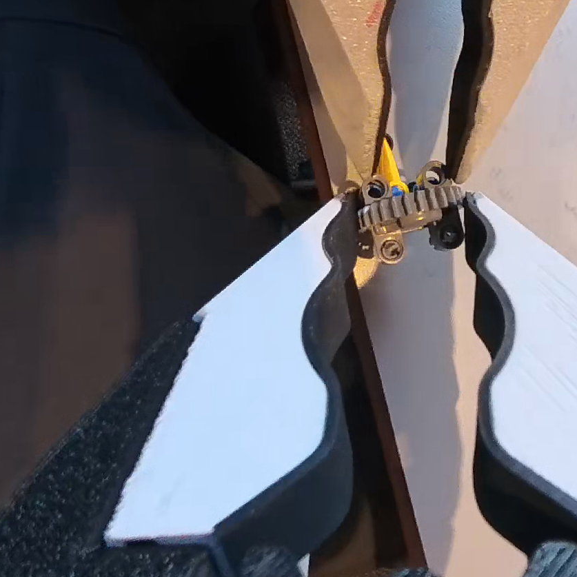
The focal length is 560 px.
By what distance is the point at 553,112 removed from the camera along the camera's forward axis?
17.0cm

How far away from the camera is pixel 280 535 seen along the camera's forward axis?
7.1 cm

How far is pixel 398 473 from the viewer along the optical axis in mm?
177

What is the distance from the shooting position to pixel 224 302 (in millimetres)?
103

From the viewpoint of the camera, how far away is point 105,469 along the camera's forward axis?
0.254 ft

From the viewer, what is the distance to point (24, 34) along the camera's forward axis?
0.839 ft

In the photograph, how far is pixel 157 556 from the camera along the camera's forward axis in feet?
0.219

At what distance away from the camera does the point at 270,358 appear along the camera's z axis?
0.089 metres

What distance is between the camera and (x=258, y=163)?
32.8 centimetres
